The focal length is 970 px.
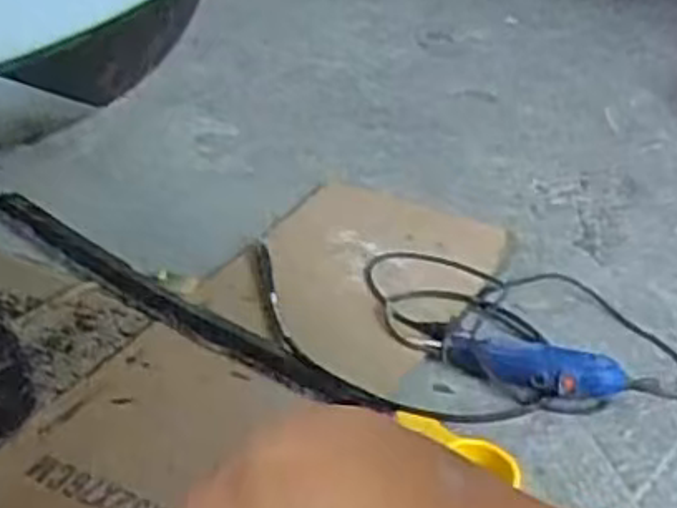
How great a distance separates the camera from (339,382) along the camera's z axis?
110.2cm

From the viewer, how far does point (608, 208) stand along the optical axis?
144.5 cm

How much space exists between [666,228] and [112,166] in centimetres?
87.2

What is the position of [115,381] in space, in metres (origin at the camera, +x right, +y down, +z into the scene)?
(-0.252, 0.143, 1.104)

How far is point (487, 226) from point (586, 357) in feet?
1.268

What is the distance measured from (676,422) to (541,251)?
0.370m

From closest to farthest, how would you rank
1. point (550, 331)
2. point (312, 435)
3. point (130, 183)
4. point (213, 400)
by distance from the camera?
point (312, 435) < point (213, 400) < point (550, 331) < point (130, 183)

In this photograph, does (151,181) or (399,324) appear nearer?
(399,324)

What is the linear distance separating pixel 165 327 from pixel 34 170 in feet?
1.718

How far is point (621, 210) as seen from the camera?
1442 mm

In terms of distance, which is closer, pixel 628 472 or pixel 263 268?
pixel 628 472

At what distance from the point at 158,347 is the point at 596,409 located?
1.663 ft

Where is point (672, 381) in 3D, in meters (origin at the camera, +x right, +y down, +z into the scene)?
(0.378, 0.143, 1.094)

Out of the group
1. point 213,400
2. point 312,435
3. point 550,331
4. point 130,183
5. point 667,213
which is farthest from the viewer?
point 130,183

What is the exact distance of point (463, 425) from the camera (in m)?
1.025

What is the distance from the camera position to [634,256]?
133.9 centimetres

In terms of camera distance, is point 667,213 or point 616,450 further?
point 667,213

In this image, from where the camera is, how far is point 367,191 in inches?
58.91

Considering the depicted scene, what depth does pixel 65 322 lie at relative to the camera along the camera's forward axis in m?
1.211

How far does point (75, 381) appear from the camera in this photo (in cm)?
110.5

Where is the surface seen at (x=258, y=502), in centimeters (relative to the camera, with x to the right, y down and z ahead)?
(-3.2, 9.9, 39.1)

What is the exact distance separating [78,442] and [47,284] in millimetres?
317

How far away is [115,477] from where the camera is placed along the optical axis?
98.0 cm
